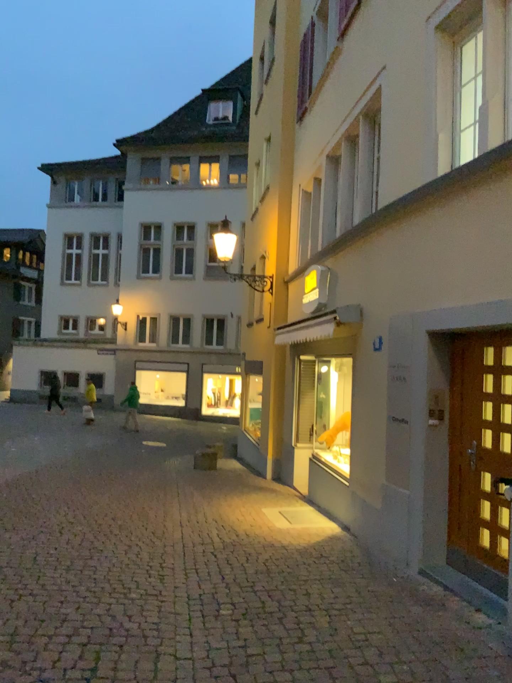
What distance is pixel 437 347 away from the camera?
497cm

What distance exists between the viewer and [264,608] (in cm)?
382

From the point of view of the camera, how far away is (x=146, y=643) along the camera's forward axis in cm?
324

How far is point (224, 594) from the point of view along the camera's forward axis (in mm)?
4039

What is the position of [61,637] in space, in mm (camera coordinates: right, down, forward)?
(-1092, 1711, 3195)

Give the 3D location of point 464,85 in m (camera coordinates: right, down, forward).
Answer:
(1.73, -2.05, 4.68)

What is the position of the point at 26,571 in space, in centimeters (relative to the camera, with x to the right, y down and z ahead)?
(-167, 174, 415)

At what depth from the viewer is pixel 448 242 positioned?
4.57 metres

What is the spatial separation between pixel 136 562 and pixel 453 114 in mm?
4543

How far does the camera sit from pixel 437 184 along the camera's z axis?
4676mm

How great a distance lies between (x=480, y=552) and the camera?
4449 millimetres

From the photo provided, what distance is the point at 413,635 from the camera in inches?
136

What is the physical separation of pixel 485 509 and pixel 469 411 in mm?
774

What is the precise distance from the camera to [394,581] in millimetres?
4410
